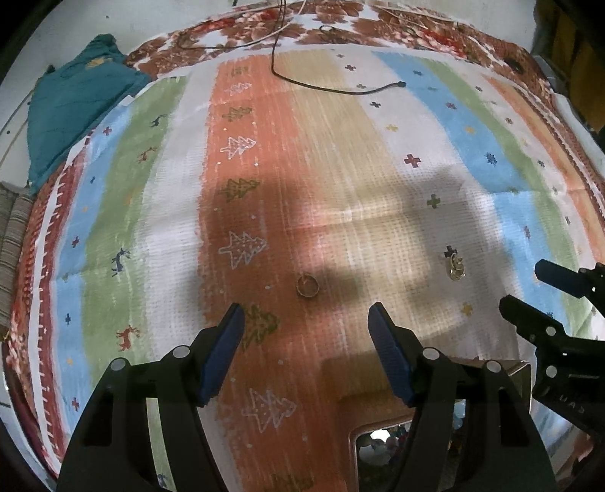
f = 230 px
range delta the spot at x=307, y=283 minus the spot at x=146, y=370: 4.7 in
range delta the spot at x=392, y=196 minus the spot at x=352, y=308: 1.3 in
range delta the spot at x=169, y=256 minus the spot at x=264, y=407: 2.0 in
depth to the spot at x=272, y=443: 5.1 in
true distance the spot at x=146, y=370 to the spot at x=307, y=283: 5.4 in
